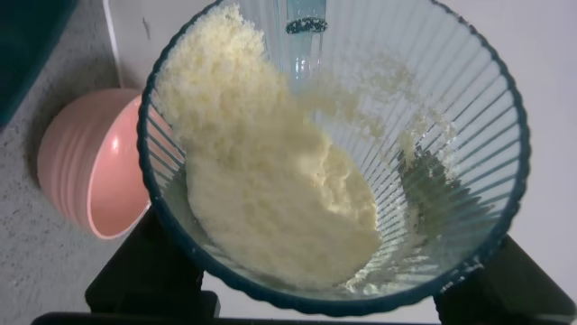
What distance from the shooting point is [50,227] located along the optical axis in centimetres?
29.5

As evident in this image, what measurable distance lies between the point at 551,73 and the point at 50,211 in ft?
1.599

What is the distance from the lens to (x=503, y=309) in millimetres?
69

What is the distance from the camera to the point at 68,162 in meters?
0.218

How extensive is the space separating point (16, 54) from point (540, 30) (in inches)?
14.03

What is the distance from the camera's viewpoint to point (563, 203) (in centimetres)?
32.4

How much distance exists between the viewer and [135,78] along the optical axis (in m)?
0.327

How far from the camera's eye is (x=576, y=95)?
0.858 feet

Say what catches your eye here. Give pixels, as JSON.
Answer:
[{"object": "cup", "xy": [451, 135]}]

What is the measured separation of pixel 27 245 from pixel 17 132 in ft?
0.377

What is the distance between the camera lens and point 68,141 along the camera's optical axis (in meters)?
0.222

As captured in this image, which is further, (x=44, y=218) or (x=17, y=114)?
(x=44, y=218)

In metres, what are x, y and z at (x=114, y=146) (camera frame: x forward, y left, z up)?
(0.318, 0.187, 0.021)

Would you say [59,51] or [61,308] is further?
[61,308]

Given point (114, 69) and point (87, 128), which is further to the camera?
point (114, 69)

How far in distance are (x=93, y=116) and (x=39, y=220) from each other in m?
0.134

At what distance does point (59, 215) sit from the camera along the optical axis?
1.001 ft

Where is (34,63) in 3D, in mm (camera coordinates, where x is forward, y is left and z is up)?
(139, 120, 49)
